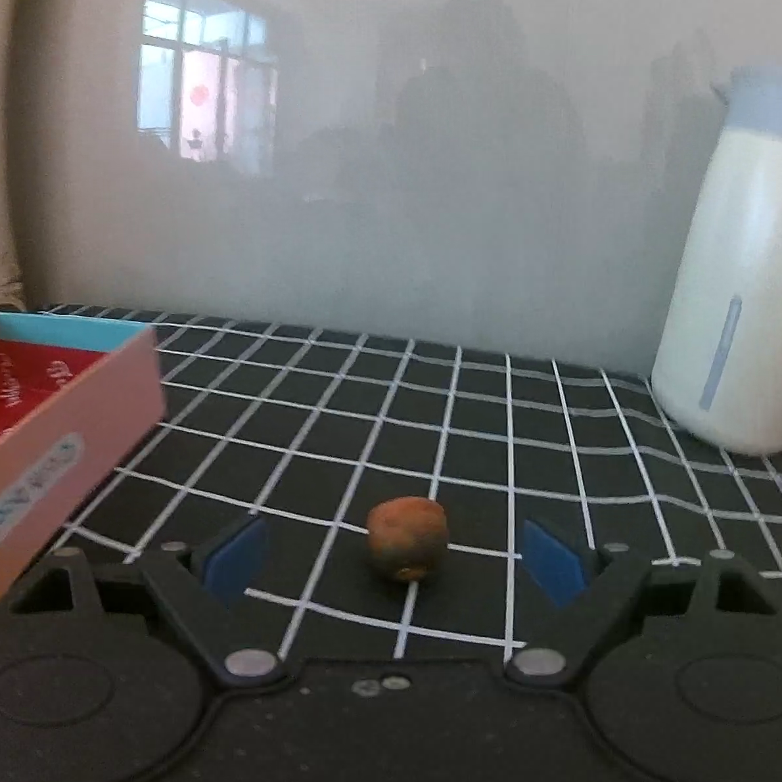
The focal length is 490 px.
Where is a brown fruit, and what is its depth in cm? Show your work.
Position in the image: (406, 528)
Edge pixels: (400, 498), (416, 580)
Apparent span = √((416 − 400)² + (580 − 498)²) = 84 px
True span ≈ 3.1 cm
Distance = focal length × true span ÷ apparent span = 490 × 3.1 ÷ 84 = 18.1 cm
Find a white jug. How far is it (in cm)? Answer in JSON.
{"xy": [749, 326], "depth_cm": 23.7}
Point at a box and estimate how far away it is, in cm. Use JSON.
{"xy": [55, 397], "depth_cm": 16.8}
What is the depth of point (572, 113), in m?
0.305
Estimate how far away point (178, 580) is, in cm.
7.5
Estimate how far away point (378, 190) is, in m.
0.364
